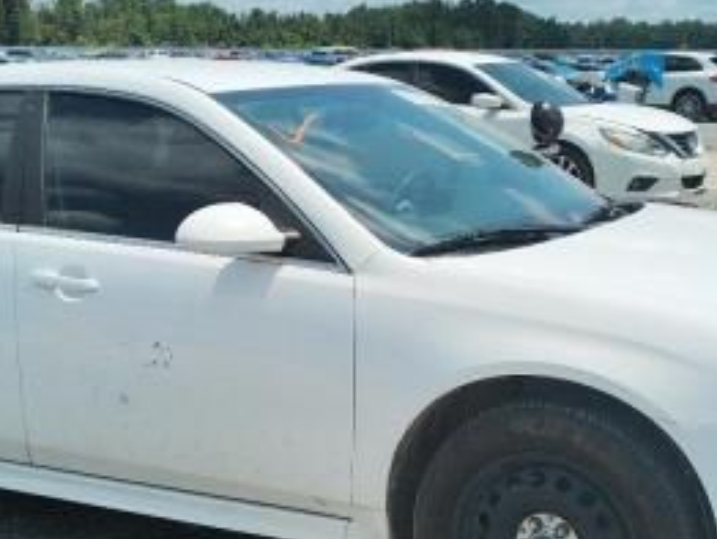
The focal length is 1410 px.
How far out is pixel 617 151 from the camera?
45.8 ft

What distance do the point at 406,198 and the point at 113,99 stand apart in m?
0.97

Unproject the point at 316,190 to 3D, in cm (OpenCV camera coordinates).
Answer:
(-12, -22, 391)

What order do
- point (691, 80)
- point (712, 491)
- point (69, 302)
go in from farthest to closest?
point (691, 80)
point (69, 302)
point (712, 491)

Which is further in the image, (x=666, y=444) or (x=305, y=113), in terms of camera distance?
(x=305, y=113)

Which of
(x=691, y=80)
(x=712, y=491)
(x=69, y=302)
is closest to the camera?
(x=712, y=491)

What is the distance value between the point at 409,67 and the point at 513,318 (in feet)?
38.6

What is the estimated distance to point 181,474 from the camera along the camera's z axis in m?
4.01

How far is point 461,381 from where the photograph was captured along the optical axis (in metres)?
3.56

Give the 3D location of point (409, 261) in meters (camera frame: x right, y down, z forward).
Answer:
(0.13, -0.02, 3.74)

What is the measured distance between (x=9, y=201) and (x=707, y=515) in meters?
2.30

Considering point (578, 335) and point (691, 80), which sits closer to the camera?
point (578, 335)

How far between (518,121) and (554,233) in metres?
10.1

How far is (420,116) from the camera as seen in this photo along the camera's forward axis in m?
4.69

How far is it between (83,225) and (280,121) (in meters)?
0.67

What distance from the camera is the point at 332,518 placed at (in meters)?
3.82

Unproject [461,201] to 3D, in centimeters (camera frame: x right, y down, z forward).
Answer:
(30, -20, 418)

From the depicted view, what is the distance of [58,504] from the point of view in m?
4.94

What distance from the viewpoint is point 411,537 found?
12.3 feet

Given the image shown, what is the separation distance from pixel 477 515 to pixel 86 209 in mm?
1526

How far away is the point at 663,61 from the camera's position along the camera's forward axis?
114 feet

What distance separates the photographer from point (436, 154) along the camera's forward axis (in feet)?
14.5

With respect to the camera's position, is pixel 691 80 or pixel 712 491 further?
pixel 691 80
